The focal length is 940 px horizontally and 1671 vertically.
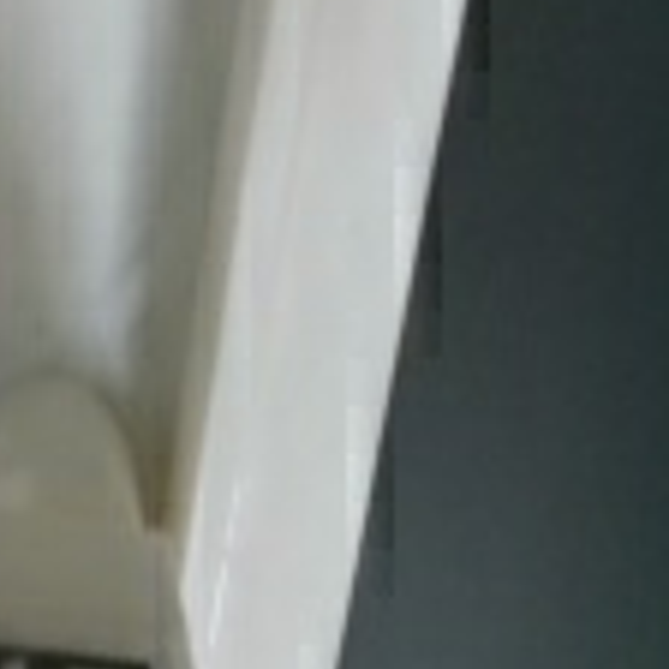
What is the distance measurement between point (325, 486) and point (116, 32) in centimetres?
5.4

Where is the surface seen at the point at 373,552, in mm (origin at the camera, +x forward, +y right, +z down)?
(183, 7, 24)

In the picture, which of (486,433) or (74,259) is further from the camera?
(486,433)

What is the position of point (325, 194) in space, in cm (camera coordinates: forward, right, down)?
(13.9, -0.1, -1.2)

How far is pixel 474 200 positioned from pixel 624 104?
0.096 feet

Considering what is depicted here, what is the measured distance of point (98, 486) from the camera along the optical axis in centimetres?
13.9

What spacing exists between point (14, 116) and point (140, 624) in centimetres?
6.3

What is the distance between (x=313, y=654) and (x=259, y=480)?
19 millimetres

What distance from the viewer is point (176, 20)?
154mm

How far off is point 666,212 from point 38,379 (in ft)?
0.39

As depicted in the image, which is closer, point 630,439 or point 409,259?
point 409,259

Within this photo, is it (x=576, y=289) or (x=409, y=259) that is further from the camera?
(x=576, y=289)

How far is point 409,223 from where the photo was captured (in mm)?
143

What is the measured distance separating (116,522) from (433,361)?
69mm

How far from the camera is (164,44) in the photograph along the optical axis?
0.15 meters

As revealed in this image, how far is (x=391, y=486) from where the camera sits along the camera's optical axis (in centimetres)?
18.2

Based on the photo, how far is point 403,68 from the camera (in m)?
0.14

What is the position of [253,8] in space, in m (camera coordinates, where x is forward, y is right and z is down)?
(0.145, -0.012, -0.028)

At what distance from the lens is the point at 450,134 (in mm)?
175

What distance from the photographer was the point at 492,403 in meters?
0.18

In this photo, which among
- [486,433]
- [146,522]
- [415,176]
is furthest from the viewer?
[486,433]

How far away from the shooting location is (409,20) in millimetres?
139

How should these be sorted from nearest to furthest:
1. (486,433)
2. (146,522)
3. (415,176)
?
(415,176) < (146,522) < (486,433)
